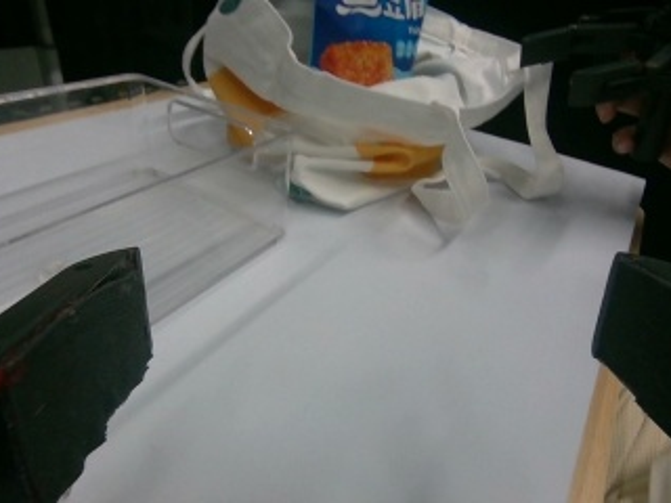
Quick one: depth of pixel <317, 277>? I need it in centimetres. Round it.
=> Estimated at 29 cm.
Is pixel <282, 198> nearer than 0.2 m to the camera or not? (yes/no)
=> No.
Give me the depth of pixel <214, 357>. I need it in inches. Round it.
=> That's 9 in.
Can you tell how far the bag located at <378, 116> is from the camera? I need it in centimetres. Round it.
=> Estimated at 33 cm.
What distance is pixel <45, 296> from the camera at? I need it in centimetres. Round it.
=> 7 cm, roughly.
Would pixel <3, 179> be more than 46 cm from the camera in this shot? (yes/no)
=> No.
